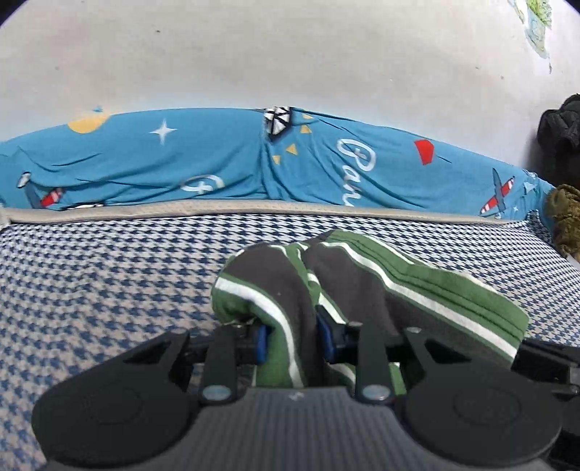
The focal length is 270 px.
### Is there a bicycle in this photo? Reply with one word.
No

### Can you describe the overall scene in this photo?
A black gripper is at the bottom of the view, with a crumpled striped cloth by its fingers. Beneath it is a surface covered in a dark blue and pale checked fabric, with a bright blue printed cloth along the back. Behind everything is a plain pale wall, with some dark items at the right edge.

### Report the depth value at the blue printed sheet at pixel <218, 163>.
Maybe 43.7 centimetres.

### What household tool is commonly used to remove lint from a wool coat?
A lint roller

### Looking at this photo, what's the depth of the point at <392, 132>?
It's roughly 50.5 centimetres from the lens.

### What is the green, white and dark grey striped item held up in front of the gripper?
A piece of striped fabric

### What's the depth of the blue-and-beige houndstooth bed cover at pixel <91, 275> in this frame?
Close to 27.3 centimetres.

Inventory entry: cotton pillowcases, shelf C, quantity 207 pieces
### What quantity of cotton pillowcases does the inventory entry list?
The entry lists 207 pieces.

